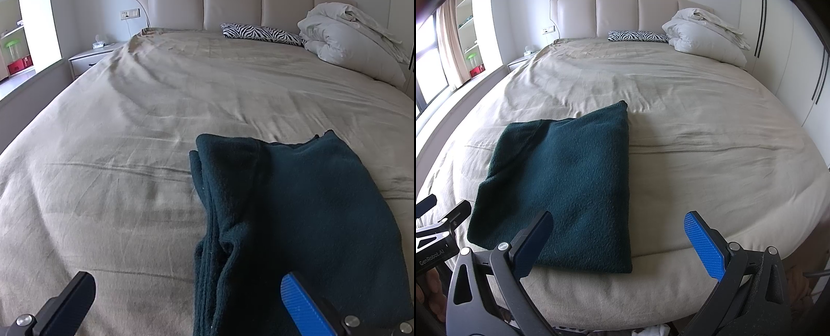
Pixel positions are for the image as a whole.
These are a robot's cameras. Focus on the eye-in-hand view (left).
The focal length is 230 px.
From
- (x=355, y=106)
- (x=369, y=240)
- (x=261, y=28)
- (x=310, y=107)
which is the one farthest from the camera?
(x=261, y=28)

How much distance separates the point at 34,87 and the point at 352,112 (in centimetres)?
174.8

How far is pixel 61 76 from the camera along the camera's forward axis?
1.430 m

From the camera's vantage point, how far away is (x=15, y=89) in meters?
0.990

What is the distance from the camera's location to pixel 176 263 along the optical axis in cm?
18.2

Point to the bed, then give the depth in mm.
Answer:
(114,172), 269 mm

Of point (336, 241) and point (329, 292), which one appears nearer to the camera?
point (329, 292)

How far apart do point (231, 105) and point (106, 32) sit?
6.142ft

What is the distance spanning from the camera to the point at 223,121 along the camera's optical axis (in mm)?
379

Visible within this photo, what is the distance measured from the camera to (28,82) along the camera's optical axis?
109.3cm

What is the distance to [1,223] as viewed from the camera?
194mm

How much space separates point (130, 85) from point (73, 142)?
0.854ft

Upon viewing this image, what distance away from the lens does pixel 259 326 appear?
0.129m

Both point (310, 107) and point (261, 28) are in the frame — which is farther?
point (261, 28)

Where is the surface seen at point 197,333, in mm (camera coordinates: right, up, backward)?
(-4, -117, -129)

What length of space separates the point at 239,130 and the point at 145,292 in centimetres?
27.7

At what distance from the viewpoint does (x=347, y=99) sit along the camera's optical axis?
1.933 ft

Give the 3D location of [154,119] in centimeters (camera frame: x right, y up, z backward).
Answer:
(-8.9, 8.5, -37.5)

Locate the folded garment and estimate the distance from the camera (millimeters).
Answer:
[298, 239], 183 millimeters
